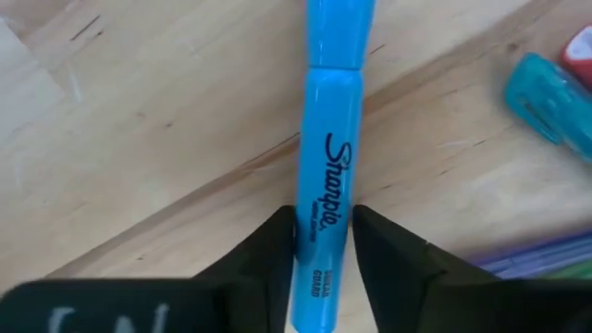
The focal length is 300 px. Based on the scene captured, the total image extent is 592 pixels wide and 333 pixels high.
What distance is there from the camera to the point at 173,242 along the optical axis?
0.359 ft

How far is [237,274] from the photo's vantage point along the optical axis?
2.37 inches

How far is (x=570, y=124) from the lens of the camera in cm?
8.9

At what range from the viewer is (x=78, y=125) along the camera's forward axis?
92 millimetres

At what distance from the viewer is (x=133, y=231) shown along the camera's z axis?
107mm

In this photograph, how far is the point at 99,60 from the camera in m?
0.086

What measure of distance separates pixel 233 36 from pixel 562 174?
0.121 metres

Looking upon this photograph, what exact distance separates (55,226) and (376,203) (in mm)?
115

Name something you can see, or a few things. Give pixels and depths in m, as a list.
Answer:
- light blue marker (328, 176): 0.085 m
- teal marker (548, 95): 0.087 m
- wooden table (140, 139): 0.095 m

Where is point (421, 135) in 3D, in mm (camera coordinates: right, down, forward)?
(40, -11, 98)

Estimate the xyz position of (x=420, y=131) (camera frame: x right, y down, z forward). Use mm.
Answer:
(40, -12, 98)

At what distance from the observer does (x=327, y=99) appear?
0.259ft

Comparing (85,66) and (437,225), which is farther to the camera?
(437,225)

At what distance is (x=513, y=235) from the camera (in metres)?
0.114

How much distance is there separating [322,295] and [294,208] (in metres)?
0.029

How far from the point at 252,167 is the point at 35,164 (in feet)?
0.230

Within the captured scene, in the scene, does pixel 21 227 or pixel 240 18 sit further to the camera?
pixel 21 227
